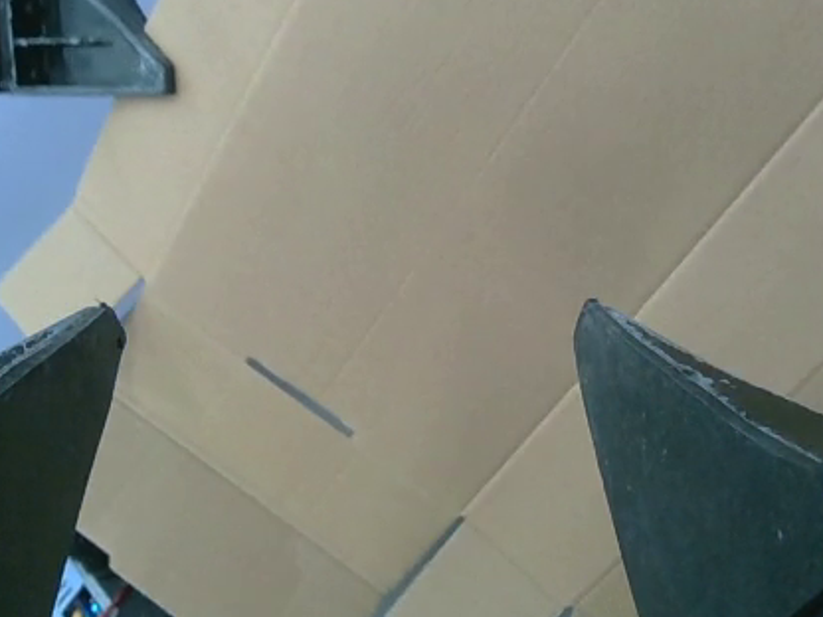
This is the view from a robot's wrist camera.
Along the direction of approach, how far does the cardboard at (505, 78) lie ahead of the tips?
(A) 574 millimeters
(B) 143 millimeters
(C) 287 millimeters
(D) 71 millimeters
(B)

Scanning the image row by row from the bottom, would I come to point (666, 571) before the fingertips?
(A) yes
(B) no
(A)

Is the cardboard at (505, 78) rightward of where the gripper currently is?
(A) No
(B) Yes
(B)

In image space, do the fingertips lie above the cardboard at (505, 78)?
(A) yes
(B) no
(B)

